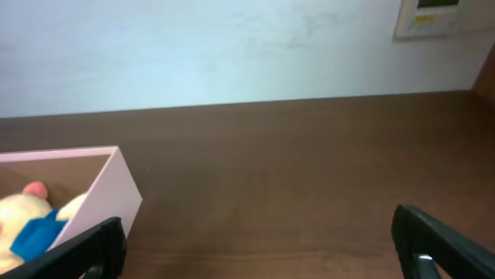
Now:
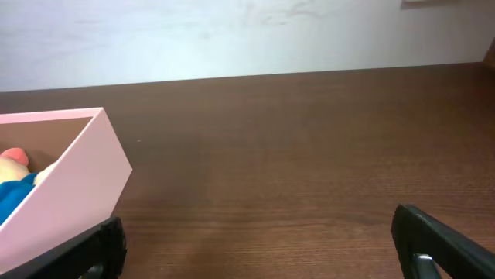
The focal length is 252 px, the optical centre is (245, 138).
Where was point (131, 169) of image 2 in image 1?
[142, 198]
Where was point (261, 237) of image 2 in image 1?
[262, 269]
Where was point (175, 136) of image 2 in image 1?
[181, 166]
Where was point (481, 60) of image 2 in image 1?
[469, 88]
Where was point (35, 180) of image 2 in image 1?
[58, 216]
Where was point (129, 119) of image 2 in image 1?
[138, 147]
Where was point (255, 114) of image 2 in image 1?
[256, 143]
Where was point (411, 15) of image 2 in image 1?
[403, 48]
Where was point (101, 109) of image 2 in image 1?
[117, 148]
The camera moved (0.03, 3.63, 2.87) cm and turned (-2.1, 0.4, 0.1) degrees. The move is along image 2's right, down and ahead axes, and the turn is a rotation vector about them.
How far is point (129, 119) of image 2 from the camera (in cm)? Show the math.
Match in image 1: (138, 147)
Lens distortion: small
Corrected for the turn = (138, 147) rotated by (2.1, -0.4, -0.1) degrees = (136, 138)
Disparity in y = 138 - 119 = 19 px
Pixels from centre = 138 - 138 = 0 px
Depth = (focal length · move down - pixels from centre · move ahead) / disparity = (252 · 3.63 - 0 · 2.87) / 19 = (914.76 - 0) / 19 = 914.76 / 19 = 48.1 cm
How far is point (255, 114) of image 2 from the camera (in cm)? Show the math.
Match in image 1: (256, 143)
Lens distortion: small
Corrected for the turn = (256, 143) rotated by (2.1, -0.4, -0.1) degrees = (254, 134)
Disparity in y = 134 - 114 = 20 px
Pixels from centre = 134 - 138 = -4 px
Depth = (focal length · move down - pixels from centre · move ahead) / disparity = (252 · 3.63 - (-4) · 2.87) / 20 = (914.76 - (-11.48)) / 20 = 926.24 / 20 = 46.3 cm
